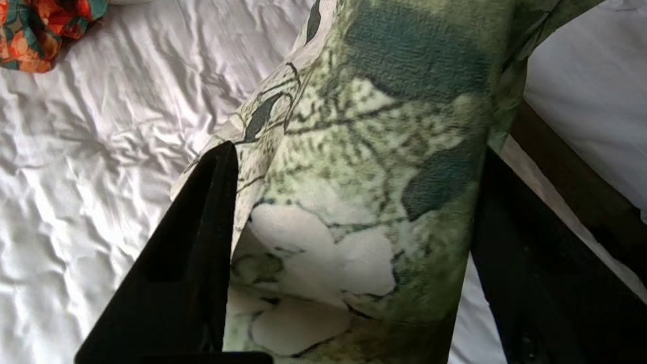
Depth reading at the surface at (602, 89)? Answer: 115.0 cm
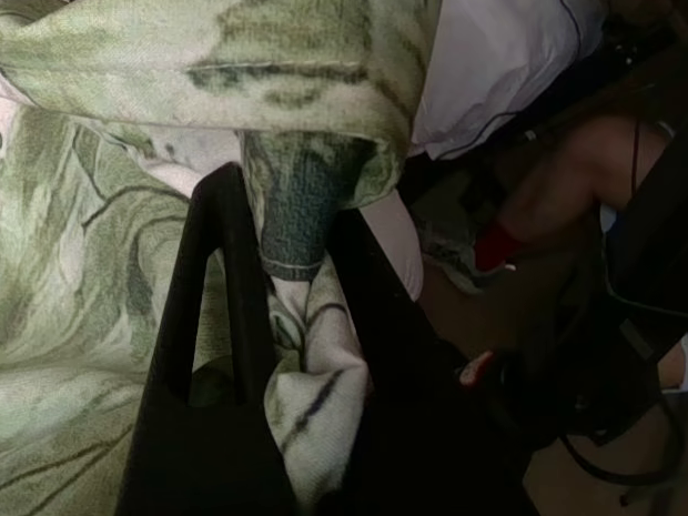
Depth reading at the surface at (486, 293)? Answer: 162.7 cm
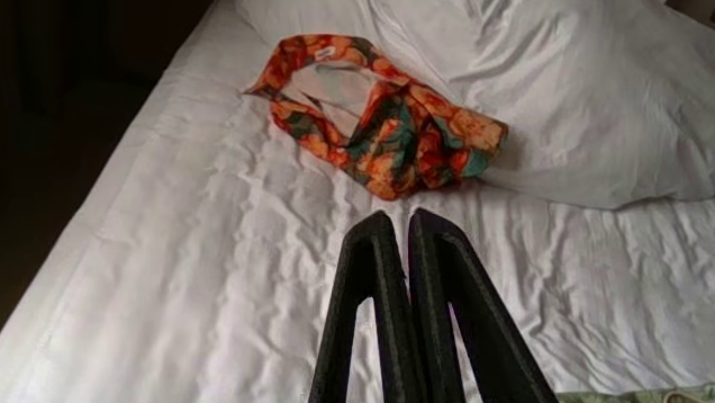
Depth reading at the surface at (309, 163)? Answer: 118.8 cm
